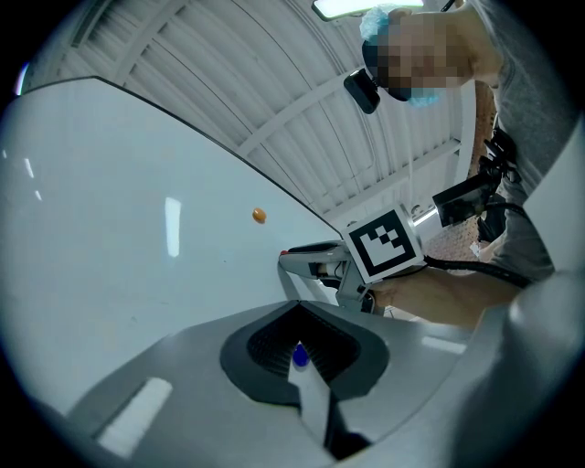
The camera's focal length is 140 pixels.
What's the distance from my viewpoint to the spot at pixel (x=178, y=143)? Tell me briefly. Around 20.4cm.
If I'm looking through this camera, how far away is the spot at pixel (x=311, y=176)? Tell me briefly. Looks like 170.6cm.
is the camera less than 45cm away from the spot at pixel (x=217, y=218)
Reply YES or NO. YES.
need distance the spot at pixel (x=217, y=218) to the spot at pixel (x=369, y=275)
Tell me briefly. ~20.9cm
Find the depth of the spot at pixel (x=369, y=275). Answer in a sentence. It's 12.5cm away.
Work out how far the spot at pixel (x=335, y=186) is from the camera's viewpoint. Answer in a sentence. The depth is 187.0cm.
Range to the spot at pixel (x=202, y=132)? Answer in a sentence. That's 29.5cm.
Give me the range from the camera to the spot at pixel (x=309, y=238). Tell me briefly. Depth: 38.7cm.
